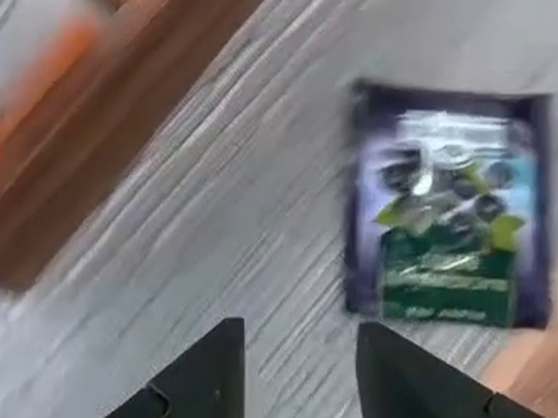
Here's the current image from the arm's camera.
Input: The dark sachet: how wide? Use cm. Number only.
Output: 6.3
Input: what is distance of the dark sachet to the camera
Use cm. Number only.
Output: 16.9
